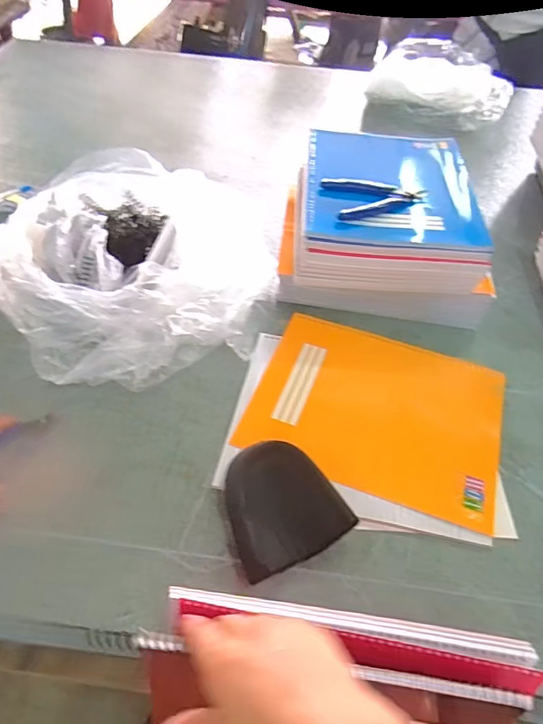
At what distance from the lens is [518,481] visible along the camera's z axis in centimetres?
46.0

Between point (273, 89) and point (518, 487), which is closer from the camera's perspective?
point (518, 487)

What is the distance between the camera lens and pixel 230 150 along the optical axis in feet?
2.853

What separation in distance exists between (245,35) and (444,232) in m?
1.641

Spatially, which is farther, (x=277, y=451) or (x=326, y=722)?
(x=277, y=451)

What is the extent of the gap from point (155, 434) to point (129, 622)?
0.171 m

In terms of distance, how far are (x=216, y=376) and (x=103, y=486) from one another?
15.9cm

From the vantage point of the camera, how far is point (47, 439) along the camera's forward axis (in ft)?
1.504

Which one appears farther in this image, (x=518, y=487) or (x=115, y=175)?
(x=115, y=175)

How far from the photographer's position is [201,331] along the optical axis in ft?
1.688

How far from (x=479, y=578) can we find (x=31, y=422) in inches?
16.87

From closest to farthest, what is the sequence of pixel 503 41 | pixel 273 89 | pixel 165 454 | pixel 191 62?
1. pixel 165 454
2. pixel 273 89
3. pixel 191 62
4. pixel 503 41

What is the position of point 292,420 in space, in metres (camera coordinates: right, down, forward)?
(0.022, 0.059, 0.487)

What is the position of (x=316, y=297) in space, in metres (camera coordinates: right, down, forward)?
(0.057, -0.082, 0.612)

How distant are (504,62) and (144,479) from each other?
1877 mm

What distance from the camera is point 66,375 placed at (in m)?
0.494

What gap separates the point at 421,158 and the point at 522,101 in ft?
1.914

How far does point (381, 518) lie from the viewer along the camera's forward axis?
42.0cm

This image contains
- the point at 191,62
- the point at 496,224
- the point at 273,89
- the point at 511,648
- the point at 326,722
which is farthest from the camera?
the point at 191,62

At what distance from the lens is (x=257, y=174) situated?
0.827 meters

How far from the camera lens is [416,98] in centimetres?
100.5

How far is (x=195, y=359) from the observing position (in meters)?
0.534

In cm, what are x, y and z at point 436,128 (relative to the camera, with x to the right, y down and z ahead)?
(34.2, -48.3, 99.5)
